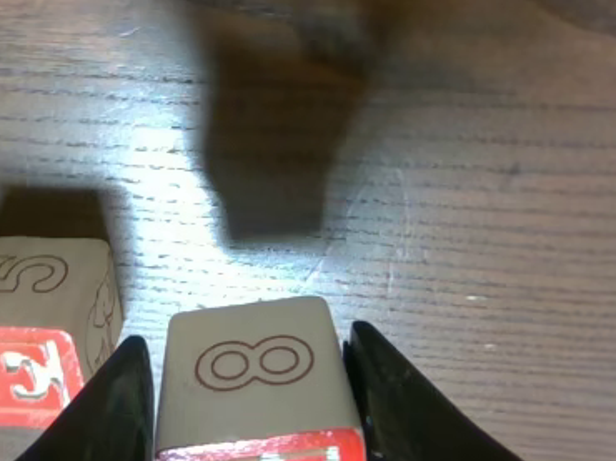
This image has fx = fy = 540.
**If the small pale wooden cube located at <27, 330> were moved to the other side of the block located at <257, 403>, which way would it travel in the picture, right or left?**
right

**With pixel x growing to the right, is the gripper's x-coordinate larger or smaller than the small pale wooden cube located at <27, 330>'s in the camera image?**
larger

